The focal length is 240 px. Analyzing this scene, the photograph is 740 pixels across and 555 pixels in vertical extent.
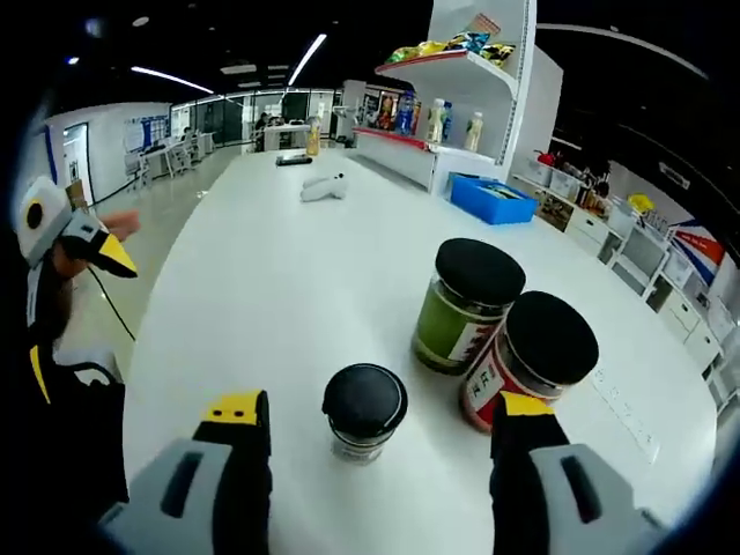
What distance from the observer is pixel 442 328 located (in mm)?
213

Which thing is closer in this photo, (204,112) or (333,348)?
(333,348)

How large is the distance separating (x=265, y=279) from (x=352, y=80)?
6.703 metres

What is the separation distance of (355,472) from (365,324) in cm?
17.2

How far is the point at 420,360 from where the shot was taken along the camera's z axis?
254 millimetres

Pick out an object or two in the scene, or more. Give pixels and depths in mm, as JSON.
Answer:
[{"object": "blue bin", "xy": [490, 199], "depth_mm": 612}]

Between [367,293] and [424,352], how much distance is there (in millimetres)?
128

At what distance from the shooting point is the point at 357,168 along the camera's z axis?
975mm

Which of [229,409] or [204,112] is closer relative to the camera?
[229,409]

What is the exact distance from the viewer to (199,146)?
15.391 feet

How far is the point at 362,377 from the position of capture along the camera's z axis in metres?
0.115

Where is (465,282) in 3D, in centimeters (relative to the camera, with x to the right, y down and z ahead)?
(6.5, 0.4, 18.3)

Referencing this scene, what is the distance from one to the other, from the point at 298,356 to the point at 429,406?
0.468 feet

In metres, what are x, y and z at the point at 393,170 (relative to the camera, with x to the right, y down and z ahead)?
(0.050, -0.452, 0.960)

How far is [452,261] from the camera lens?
0.196 m

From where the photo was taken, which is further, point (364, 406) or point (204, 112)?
point (204, 112)

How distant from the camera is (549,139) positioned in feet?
7.414

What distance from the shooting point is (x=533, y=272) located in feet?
1.494
